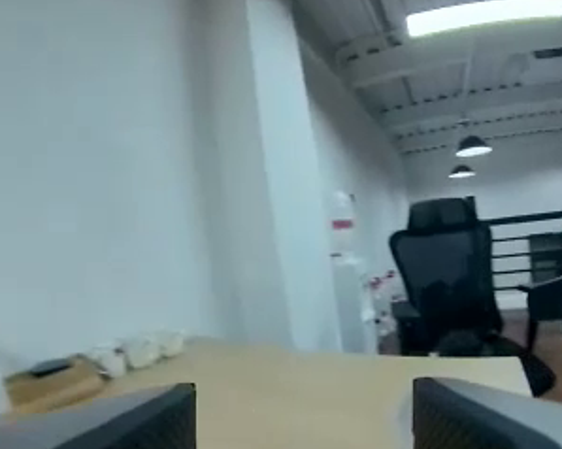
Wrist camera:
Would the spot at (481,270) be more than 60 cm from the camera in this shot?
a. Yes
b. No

a

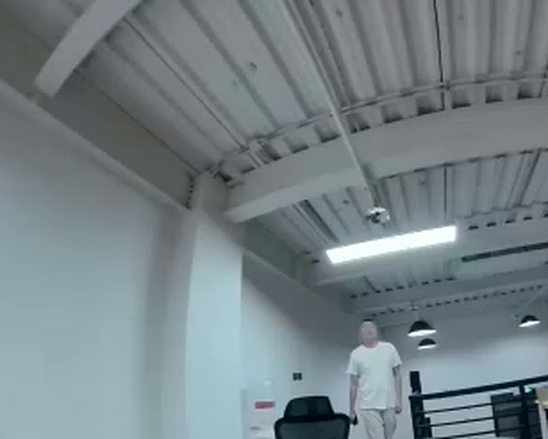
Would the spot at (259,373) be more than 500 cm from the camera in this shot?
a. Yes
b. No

b

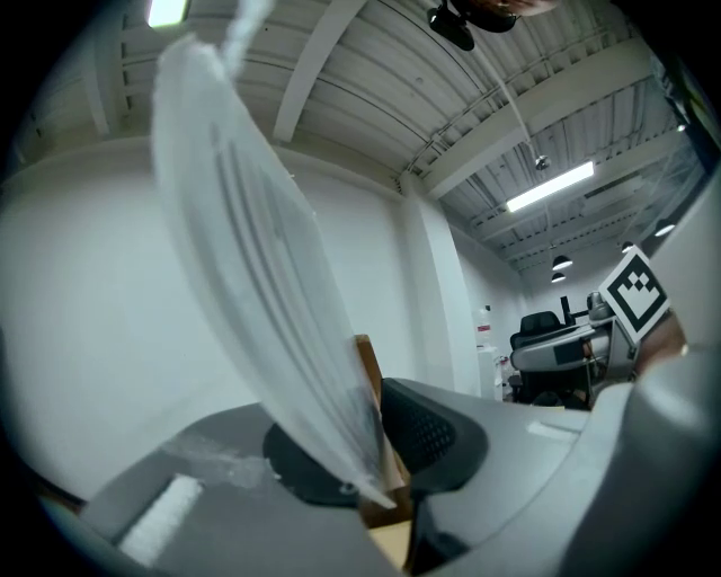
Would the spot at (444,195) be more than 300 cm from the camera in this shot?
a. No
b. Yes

a

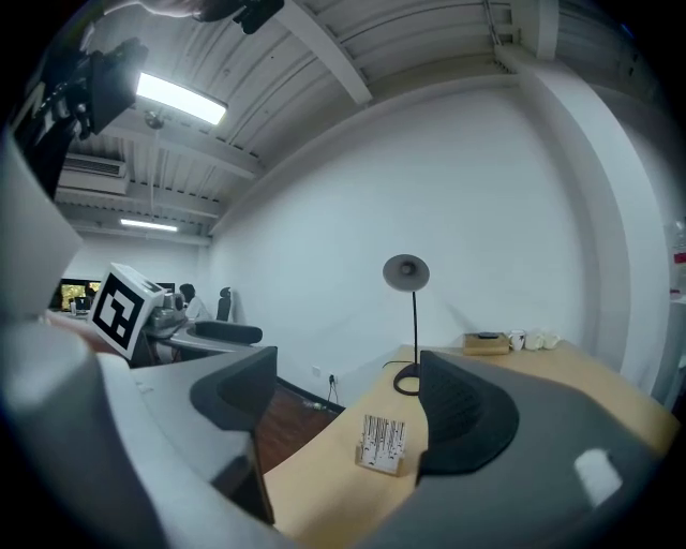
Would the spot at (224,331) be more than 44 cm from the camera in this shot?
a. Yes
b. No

b

